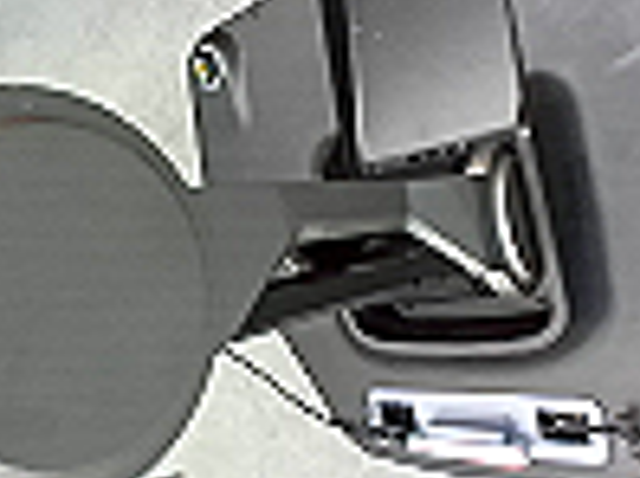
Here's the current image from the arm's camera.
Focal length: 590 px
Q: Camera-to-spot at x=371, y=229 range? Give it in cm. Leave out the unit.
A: 37
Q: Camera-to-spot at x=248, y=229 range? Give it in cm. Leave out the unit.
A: 27
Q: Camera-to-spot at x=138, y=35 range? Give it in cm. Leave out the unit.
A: 118
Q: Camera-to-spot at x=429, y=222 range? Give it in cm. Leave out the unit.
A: 39
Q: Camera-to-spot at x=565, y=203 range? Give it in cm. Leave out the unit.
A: 47
